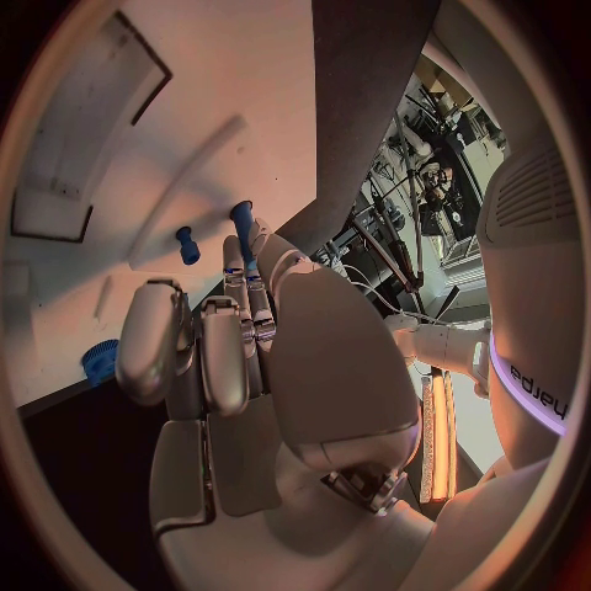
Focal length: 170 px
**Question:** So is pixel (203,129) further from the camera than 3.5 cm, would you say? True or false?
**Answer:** True.

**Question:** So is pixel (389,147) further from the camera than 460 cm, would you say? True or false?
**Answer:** False.

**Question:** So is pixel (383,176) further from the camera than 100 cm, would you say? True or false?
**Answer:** True.

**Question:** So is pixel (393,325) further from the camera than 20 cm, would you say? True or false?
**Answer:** True.

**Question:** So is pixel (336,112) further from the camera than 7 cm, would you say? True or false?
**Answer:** True.

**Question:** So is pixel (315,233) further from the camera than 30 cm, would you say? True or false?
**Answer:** True.

